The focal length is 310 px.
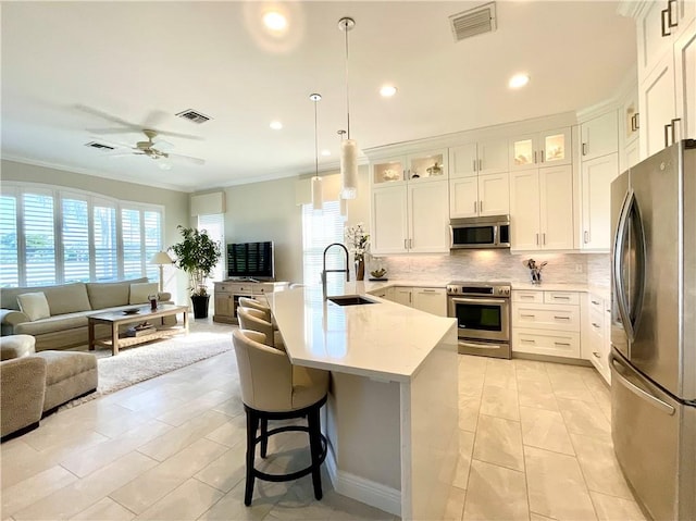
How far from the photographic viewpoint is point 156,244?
6863mm

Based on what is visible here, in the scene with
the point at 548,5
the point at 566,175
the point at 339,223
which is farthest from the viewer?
the point at 339,223

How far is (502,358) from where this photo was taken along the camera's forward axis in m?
3.93

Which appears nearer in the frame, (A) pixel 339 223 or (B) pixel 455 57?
(B) pixel 455 57

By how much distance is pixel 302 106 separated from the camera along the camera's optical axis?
131 inches

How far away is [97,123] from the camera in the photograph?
3729mm

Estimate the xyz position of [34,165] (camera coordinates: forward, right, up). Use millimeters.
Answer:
(5059, -5124, 1545)

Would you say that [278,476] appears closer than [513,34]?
Yes

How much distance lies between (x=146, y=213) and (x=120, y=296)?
1987mm

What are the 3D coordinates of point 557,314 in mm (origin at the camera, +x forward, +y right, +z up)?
(3699, 2500, -649)

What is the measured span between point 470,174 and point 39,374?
4.96 m

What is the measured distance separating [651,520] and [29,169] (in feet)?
26.2

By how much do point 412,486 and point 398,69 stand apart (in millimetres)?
2941

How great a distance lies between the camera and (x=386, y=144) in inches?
183

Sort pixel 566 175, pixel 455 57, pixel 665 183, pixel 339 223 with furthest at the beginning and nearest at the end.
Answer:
1. pixel 339 223
2. pixel 566 175
3. pixel 455 57
4. pixel 665 183

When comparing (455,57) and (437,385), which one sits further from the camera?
(455,57)

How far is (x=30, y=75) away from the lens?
8.92ft

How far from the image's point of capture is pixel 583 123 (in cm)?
362

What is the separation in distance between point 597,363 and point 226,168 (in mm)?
6184

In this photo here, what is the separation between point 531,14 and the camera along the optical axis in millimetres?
2082

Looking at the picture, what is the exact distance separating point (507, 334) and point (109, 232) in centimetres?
715

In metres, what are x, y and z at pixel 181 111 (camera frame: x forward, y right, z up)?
(3.45, -1.86, 1.66)

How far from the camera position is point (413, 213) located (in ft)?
15.2
